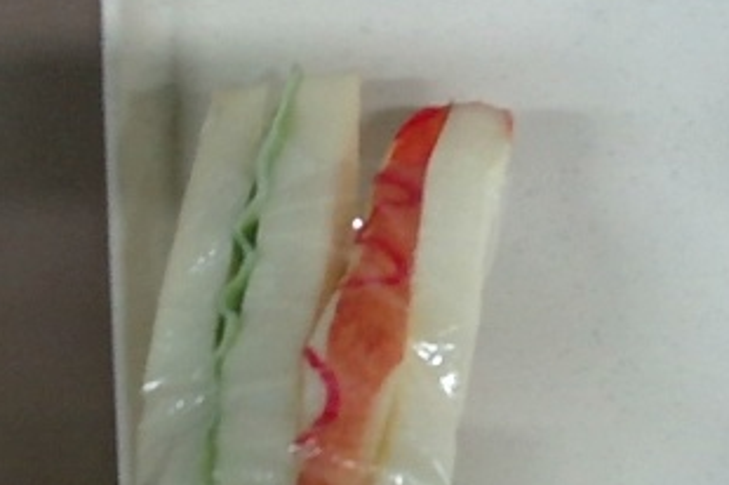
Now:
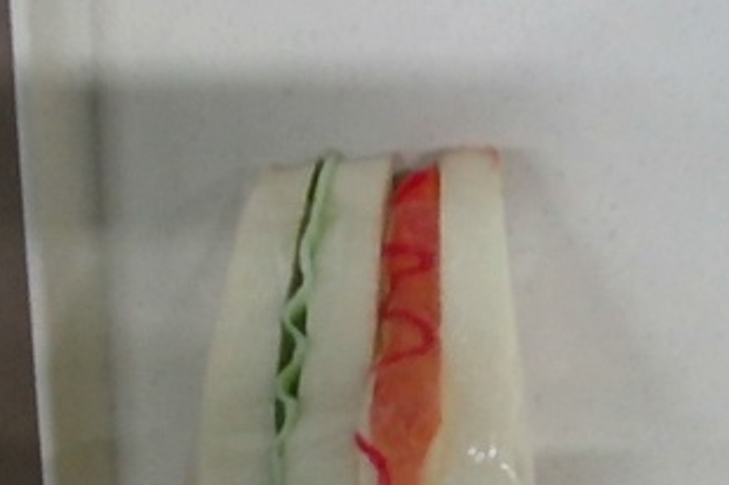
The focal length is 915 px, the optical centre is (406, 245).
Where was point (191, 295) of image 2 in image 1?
hidden
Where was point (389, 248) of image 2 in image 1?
moved
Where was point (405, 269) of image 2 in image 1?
moved
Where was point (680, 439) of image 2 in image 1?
out of view
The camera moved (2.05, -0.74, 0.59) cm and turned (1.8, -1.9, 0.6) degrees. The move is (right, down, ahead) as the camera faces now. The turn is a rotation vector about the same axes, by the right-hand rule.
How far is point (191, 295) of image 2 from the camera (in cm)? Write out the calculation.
Match in image 1: hidden, so can't triangulate
Depth by eye ≈ 18.8 cm
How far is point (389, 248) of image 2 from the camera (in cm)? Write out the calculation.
Match in image 1: it moved, so can't triangulate
Depth by eye ≈ 15.3 cm
